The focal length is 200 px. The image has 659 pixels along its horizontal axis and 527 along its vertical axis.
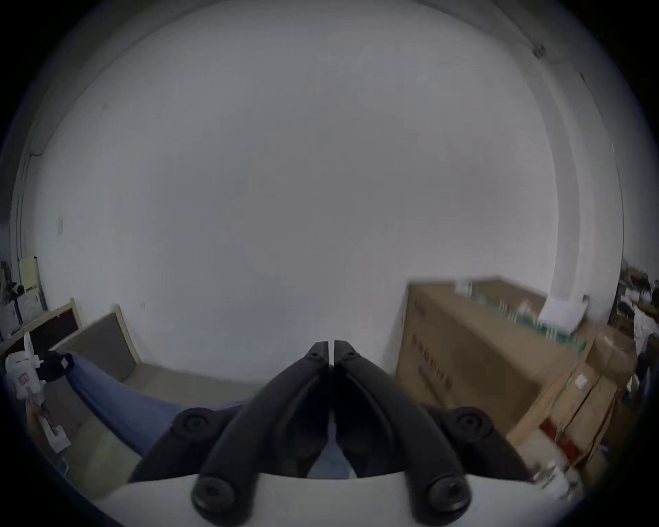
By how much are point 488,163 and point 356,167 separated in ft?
2.04

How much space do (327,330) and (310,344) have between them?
0.325 ft

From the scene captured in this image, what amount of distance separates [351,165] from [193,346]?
102.9 centimetres

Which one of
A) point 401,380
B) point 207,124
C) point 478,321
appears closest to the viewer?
point 478,321

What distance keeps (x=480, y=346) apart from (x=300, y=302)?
586 millimetres

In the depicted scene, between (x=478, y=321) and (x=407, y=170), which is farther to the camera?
(x=407, y=170)

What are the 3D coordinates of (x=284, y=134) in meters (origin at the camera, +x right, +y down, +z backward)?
(-0.154, -0.446, -0.566)

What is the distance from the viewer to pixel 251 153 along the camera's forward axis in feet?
1.88

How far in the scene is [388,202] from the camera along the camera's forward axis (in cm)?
63.9

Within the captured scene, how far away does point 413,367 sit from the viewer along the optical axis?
636mm

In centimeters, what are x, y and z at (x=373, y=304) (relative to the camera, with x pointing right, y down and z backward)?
(17.2, 15.8, -73.0)

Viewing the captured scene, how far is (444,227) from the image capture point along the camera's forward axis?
66.3 cm

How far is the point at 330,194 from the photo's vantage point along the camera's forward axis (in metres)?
0.63

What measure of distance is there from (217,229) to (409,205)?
0.70 m

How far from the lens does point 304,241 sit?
0.66 metres

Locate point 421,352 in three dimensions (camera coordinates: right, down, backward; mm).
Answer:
(321, 309, -587)

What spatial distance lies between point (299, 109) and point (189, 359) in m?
1.21

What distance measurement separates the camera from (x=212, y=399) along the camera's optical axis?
60.4 centimetres

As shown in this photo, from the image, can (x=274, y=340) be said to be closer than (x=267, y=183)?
No

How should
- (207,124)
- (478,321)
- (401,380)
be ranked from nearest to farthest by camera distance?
1. (478,321)
2. (207,124)
3. (401,380)

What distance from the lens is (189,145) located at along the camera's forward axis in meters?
0.54

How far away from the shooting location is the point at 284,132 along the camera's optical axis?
565mm

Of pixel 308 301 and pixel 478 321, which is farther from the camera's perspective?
pixel 308 301
